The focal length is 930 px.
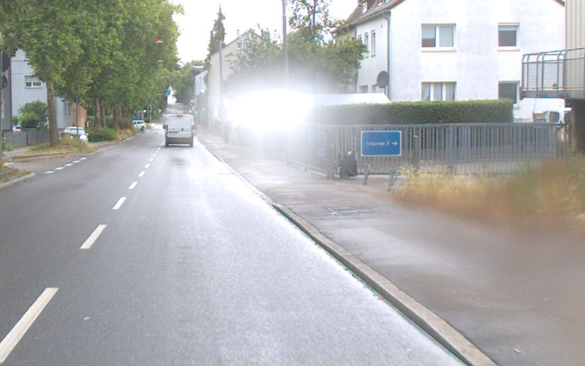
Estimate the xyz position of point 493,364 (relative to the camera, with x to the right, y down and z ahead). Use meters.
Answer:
(1.35, 1.16, 6.48)

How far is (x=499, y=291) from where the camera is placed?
863cm

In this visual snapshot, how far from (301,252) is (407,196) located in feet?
19.4

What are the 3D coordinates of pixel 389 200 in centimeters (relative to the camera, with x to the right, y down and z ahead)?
(192, 32, 1882)

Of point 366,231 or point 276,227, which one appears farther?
point 276,227

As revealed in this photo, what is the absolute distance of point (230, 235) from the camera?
13949mm

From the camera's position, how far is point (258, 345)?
6987 mm

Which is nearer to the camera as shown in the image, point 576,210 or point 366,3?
point 576,210

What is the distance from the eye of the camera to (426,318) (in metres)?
7.82

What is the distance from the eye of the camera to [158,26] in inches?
2883

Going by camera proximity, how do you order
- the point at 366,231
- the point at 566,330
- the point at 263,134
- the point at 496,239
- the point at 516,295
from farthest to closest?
the point at 263,134
the point at 366,231
the point at 496,239
the point at 516,295
the point at 566,330

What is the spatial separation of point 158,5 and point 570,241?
67.8 m

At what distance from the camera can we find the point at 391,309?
27.5 ft

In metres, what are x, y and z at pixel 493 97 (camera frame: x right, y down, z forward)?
(10.36, -4.25, 49.20)

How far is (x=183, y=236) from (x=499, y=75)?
125ft

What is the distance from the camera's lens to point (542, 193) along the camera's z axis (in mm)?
12337

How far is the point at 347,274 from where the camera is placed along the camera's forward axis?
34.0ft

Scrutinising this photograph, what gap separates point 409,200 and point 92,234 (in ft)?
20.6

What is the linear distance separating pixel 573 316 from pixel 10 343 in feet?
14.2

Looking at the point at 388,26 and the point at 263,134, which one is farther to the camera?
the point at 388,26

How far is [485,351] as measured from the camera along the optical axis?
22.0 feet

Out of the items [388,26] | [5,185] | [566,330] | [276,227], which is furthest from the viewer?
[388,26]

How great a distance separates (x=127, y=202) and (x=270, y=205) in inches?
119
